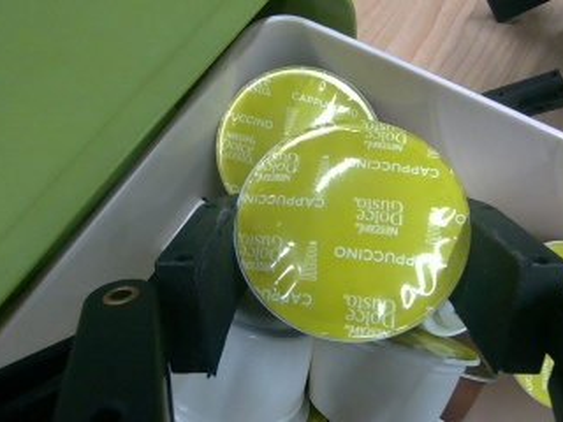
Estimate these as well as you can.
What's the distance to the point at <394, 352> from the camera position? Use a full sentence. The distance between the camera and the point at <394, 352> comes out to 95 mm.
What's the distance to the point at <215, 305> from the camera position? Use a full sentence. The distance between the camera and the point at <215, 305> comes out to 77 mm.
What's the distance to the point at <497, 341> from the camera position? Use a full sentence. The distance between the camera and the point at <497, 341> comes out to 74 mm.
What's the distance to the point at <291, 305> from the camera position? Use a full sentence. The distance between the camera and the point at <291, 305> comes out to 79 mm.
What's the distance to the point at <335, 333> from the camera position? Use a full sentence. The distance between the camera and the point at <335, 333> comes out to 76 mm.
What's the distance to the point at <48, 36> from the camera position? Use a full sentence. The distance between the camera and the point at <48, 36> comes out to 106 mm.
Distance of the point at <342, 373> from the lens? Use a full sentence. The distance between the lens and the point at <342, 373> is 100 mm.
